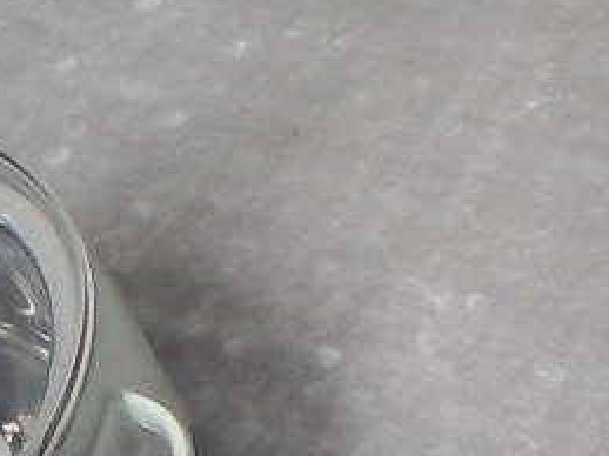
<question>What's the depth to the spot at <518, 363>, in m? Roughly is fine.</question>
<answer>about 0.45 m</answer>
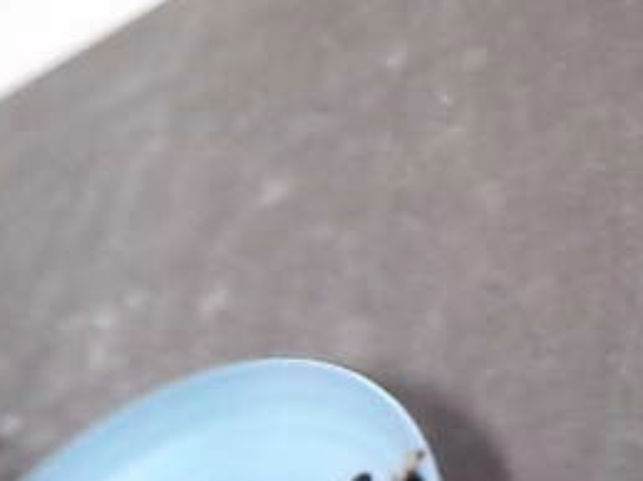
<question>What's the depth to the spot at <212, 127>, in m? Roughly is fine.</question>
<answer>about 0.58 m</answer>
